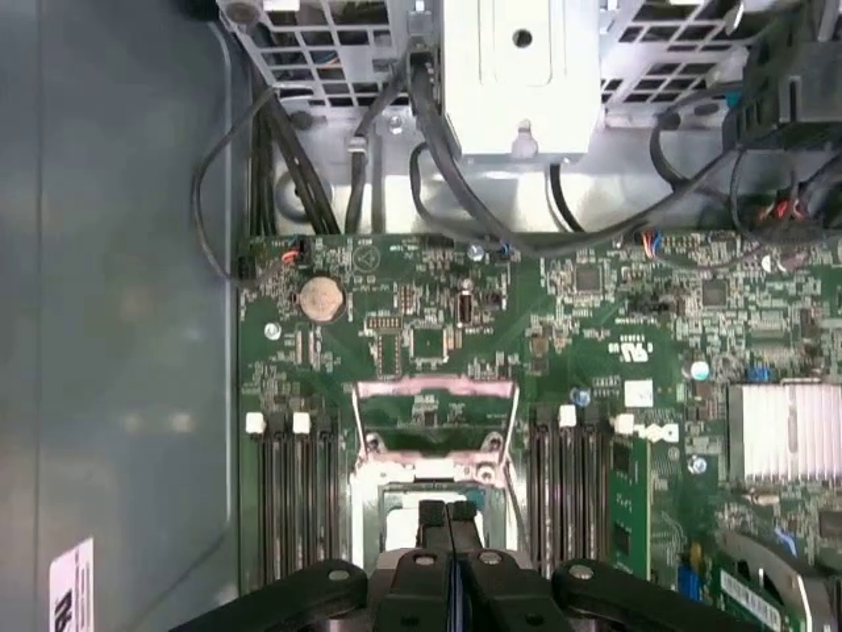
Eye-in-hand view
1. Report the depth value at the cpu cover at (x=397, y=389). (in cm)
approx. 23.9 cm
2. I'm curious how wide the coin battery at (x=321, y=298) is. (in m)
approx. 0.021 m
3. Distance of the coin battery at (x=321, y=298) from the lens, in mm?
approx. 236 mm
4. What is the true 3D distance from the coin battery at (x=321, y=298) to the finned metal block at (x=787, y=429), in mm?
approx. 214 mm
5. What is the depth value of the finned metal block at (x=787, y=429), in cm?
approx. 22.7 cm
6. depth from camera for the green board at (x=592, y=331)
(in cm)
approx. 24.0 cm
